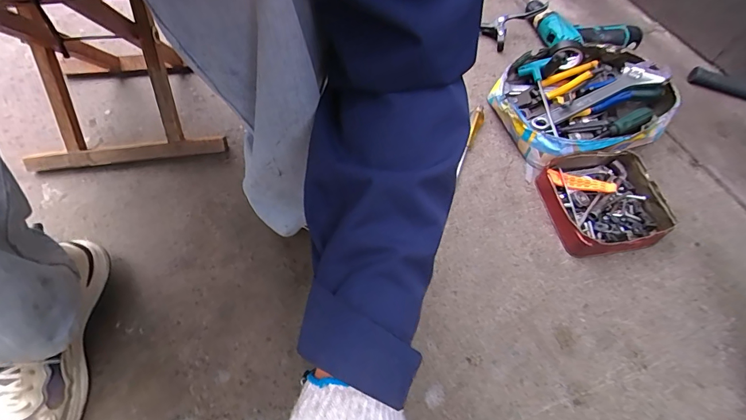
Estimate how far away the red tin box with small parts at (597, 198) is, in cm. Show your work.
Edges: (543, 204), (668, 204)
Actual size ≈ 19.8 cm
Size in pixels = 668 − 543 = 125 px
Focal length ≈ 390 px
Distance = focal length × actual size ÷ size in pixels = 390 × 19.8 ÷ 125 = 61.8 cm
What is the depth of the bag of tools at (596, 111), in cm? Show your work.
Edges: (503, 127), (671, 73)
Actual size ≈ 32.2 cm
Size in pixels = √((671 − 503)² + (127 − 73)²) = 176 px
Distance = focal length × actual size ÷ size in pixels = 390 × 32.2 ÷ 176 = 71.4 cm
